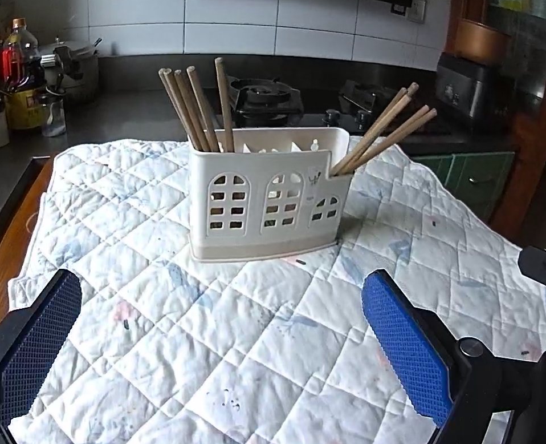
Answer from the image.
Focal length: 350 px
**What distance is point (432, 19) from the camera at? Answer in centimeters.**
125.8 centimeters

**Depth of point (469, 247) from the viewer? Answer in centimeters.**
49.6 centimeters

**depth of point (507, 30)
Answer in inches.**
42.1 inches

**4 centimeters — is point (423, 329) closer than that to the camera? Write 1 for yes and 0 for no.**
0

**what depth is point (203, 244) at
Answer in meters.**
0.401 meters

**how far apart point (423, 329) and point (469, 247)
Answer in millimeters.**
493 millimeters

